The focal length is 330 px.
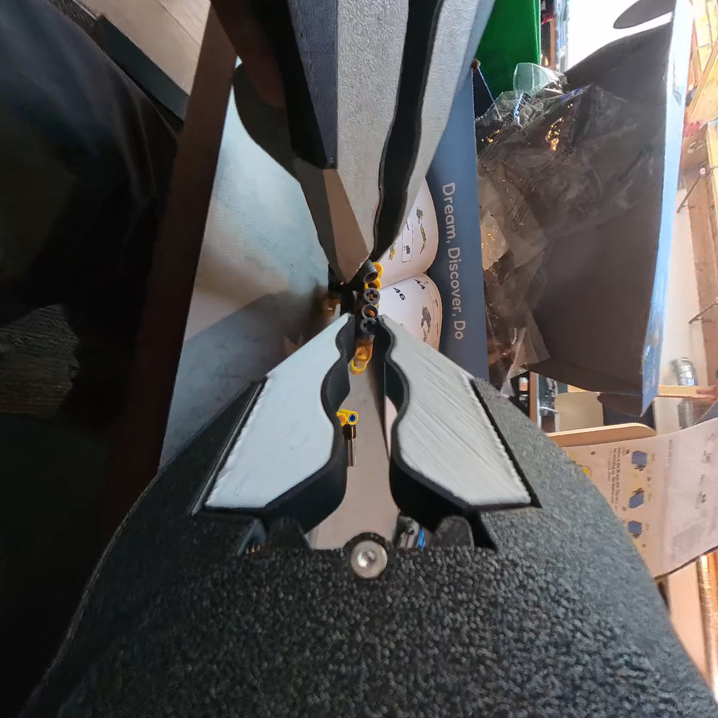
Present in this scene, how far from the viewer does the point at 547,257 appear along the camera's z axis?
387 mm

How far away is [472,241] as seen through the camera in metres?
0.299

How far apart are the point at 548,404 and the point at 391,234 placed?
197.9cm

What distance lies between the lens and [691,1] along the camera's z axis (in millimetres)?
3954

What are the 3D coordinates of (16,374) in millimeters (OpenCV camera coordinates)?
(-571, 24, 568)

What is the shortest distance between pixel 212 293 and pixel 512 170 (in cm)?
30.5

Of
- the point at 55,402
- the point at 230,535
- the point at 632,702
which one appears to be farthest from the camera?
the point at 55,402

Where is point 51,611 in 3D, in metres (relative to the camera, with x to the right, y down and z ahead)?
(-0.156, 0.127, 0.175)

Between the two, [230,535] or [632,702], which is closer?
[632,702]

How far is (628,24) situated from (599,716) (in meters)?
0.406

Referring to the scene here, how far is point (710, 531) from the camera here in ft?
1.938

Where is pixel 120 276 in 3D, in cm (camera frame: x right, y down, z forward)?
(-18.7, -6.6, 26.2)

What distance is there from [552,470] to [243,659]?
2.53 inches

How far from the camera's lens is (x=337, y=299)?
0.174 meters

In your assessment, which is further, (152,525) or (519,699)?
(152,525)

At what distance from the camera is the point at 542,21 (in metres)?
0.574

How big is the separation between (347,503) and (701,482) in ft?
2.308

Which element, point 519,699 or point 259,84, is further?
point 259,84

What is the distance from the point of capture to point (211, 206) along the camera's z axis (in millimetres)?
127

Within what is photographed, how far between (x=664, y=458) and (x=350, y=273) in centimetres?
65.2

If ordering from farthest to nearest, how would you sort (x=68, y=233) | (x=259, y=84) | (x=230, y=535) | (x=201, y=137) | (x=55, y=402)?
(x=55, y=402) > (x=68, y=233) > (x=201, y=137) > (x=259, y=84) > (x=230, y=535)

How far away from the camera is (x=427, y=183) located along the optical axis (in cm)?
30.4

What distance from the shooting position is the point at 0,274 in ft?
0.579
